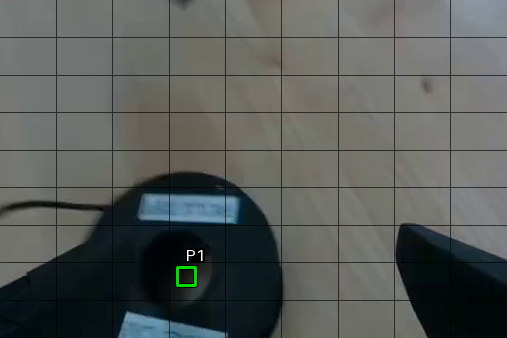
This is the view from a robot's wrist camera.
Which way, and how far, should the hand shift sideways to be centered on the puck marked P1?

left: 1.0 inches

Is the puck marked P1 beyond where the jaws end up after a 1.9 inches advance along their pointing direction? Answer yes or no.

no

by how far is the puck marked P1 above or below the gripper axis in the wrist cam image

down: 1.4 inches

